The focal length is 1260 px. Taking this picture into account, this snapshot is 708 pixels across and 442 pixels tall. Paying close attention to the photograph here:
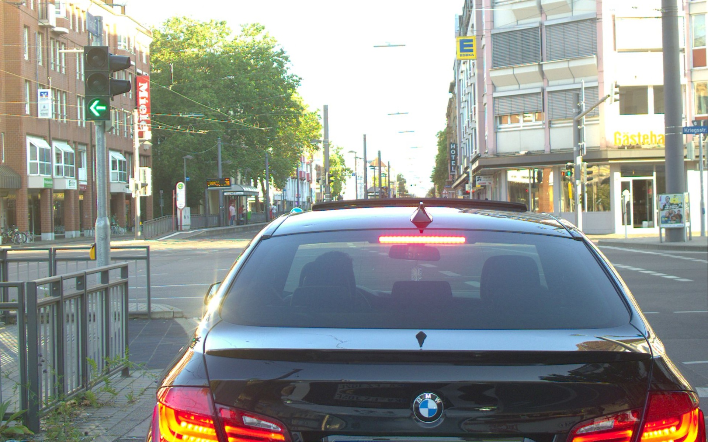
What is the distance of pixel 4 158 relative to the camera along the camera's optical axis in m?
70.6

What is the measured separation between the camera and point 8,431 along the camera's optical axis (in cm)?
788

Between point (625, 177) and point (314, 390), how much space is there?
179ft

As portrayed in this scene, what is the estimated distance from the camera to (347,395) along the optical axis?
130 inches

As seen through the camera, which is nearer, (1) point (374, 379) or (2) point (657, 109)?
(1) point (374, 379)

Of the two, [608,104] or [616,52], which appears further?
[616,52]

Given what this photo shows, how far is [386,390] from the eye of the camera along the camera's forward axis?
335cm

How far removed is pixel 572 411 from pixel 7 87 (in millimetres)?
70832

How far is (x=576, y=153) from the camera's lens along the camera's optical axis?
2248 inches

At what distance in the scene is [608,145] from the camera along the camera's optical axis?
5652 cm

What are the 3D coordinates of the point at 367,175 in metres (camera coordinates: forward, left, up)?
(76.29, -0.93, 2.48)

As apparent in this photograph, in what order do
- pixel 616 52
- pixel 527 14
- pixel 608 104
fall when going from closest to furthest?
pixel 608 104, pixel 616 52, pixel 527 14

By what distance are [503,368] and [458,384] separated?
15 centimetres

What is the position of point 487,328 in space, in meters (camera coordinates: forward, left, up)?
(4.18, -0.45, -0.37)

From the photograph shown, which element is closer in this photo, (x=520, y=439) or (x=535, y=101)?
(x=520, y=439)

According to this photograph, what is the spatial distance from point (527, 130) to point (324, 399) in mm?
57337

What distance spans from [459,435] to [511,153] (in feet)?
190

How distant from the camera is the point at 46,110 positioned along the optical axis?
7750cm

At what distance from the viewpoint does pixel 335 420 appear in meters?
3.30

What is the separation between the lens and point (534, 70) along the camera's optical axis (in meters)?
59.1

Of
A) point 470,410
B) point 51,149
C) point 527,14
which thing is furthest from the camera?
point 51,149

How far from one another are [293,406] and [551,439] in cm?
69

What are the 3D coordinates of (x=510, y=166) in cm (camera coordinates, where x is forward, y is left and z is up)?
(6034, -758, 239)
